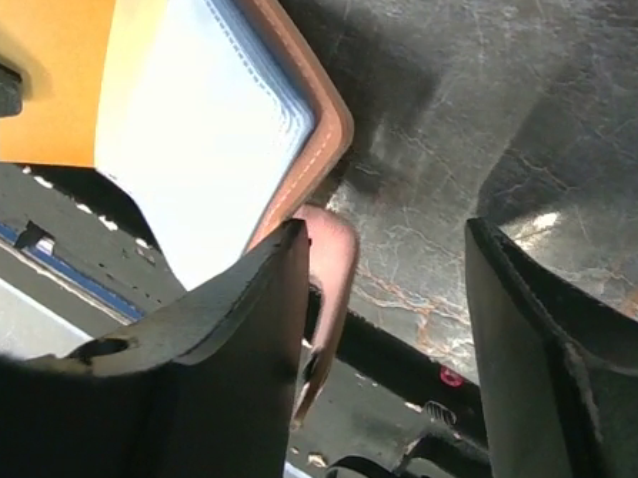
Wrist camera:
Measure the sideways offset of the gold-orange credit card at pixel (49, 3) from the jaws. Measure in cm.

Around 7.8 cm to the left.

